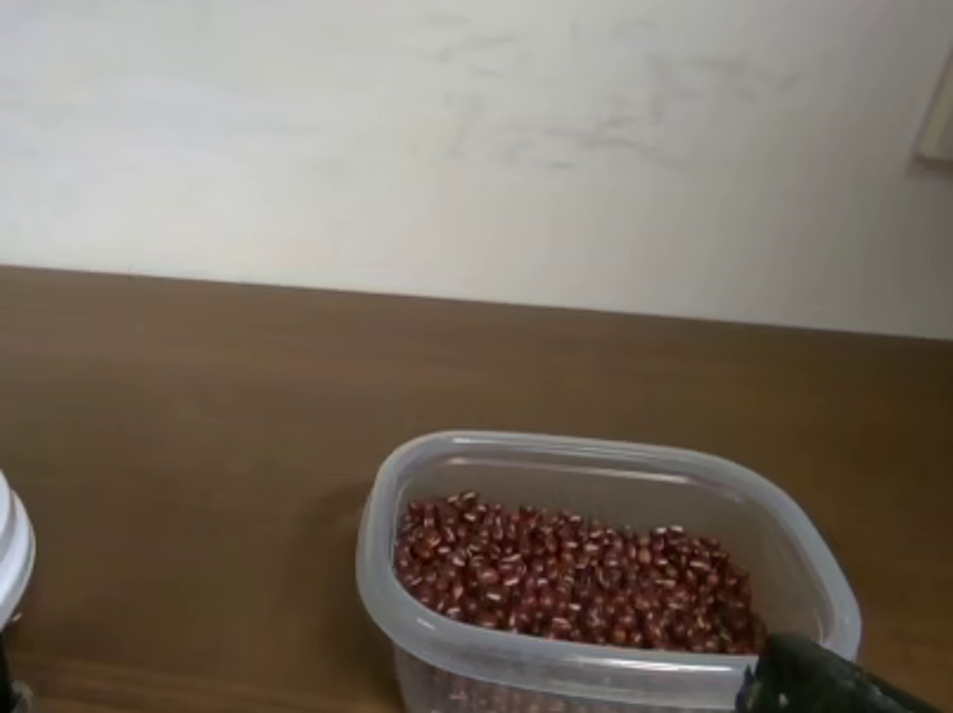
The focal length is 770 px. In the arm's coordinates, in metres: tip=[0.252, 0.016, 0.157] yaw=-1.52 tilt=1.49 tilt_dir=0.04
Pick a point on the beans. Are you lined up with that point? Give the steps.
Beans: at (579, 574)
Where the gripper would land, going straight down: below the image
Gap right in the image ≈ 0.075 m
Gap up in the image ≈ 0.146 m
Image right, in the arm's axes = (cos(yaw), sin(yaw)) = (cos(-1.52), sin(-1.52)) = (0.051, -0.999)
Image up, in the arm's axes = (-sin(yaw), cos(yaw)) = (0.999, 0.051)
Move = gap right * image right + gap up * image up = 0.075 * (0.051, -0.999) + 0.146 * (0.999, 0.051) = (0.150, -0.067) m
Target = tip + move = (0.252, 0.016) + (0.150, -0.067) = (0.402, -0.051) m
Length of the move = sqrt(0.150^2 + (-0.067)^2) = 0.164 m
Lined up (within 0.02 m)? 0.164 >= 0.02, so no
